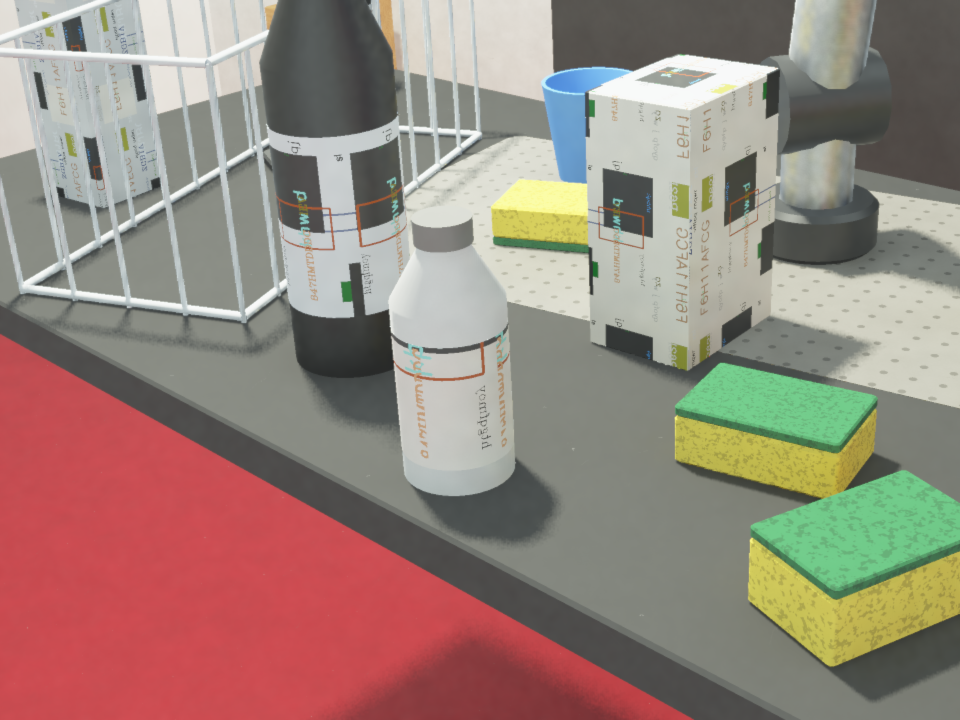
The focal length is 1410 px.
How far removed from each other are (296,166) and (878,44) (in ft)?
2.855

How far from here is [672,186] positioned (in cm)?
79.0

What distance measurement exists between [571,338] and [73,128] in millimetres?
492

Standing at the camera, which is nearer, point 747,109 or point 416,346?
point 416,346

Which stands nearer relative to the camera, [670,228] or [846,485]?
[846,485]

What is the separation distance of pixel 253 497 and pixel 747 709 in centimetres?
202.9

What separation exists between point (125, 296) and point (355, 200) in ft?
0.781

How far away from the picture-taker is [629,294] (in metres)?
0.840

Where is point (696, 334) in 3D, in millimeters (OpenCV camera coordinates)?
(127, -15, 829)

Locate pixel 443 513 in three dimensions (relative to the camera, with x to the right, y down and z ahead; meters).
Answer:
(-0.018, 0.077, 0.709)

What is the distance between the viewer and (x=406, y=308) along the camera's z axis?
68.8 centimetres

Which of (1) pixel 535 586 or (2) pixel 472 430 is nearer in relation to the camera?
(1) pixel 535 586

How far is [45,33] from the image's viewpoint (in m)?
1.112

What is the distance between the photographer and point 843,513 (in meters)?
0.615

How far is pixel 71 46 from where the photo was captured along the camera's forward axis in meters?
1.097

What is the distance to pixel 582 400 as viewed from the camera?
809 millimetres

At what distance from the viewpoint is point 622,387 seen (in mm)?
820

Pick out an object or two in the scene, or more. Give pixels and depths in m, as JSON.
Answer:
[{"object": "bottle", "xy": [452, 360], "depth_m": 0.689}, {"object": "sponge", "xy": [776, 430], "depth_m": 0.698}]
